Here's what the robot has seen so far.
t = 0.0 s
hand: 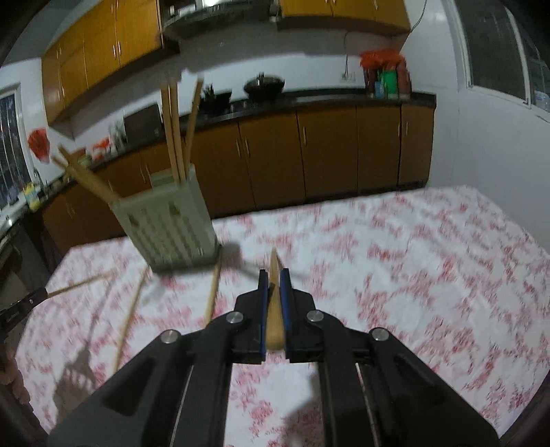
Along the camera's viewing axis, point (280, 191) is 1.54m out.
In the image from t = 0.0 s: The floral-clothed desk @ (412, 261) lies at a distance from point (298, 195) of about 1.34m.
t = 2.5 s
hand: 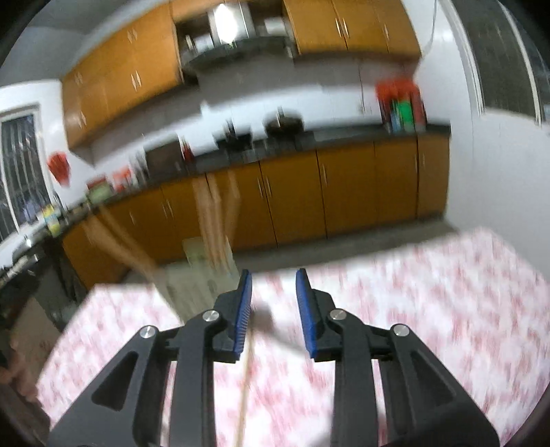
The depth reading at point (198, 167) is 1.48m.
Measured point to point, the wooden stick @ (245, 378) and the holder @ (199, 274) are 0.17m apart.
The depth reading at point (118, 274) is 1.61m.
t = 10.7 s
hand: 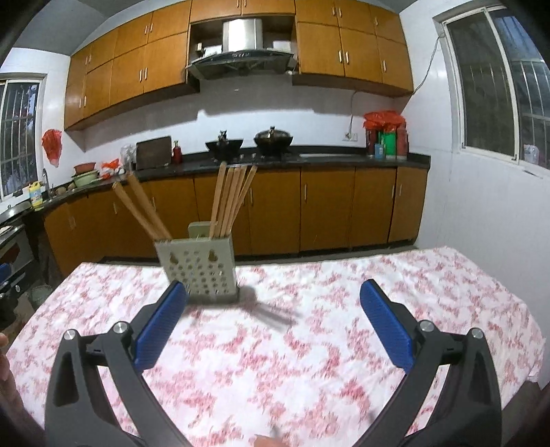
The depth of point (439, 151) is 1.30m.
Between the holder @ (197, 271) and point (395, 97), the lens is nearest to the holder @ (197, 271).
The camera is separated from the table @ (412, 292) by 0.37m.
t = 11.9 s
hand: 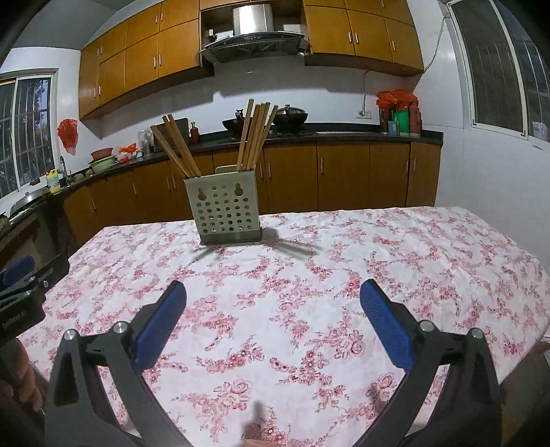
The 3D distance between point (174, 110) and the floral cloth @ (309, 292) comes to 2.28m.
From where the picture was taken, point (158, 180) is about 1.55m away.
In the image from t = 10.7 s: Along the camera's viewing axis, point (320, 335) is 0.31m out.
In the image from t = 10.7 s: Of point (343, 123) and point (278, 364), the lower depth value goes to point (278, 364).
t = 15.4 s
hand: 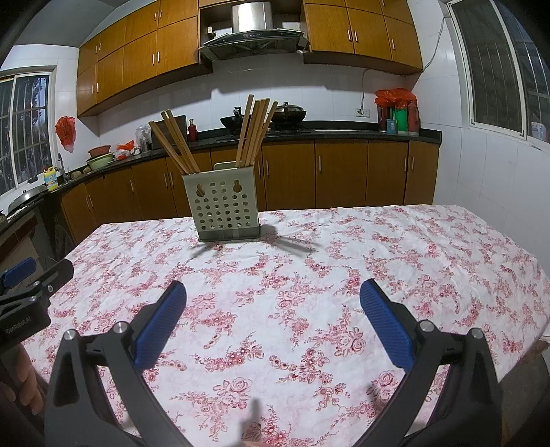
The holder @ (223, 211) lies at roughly 0.40m from the camera.
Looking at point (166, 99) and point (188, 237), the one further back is point (166, 99).
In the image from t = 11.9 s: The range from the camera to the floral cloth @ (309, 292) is 0.29m.
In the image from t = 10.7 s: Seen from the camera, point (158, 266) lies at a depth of 1.62m.
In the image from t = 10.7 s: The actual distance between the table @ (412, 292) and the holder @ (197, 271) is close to 0.45m.
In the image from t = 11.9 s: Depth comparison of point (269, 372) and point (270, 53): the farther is point (270, 53).
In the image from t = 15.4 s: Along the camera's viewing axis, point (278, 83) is 1.71m out.
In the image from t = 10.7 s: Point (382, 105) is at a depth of 1.79m.
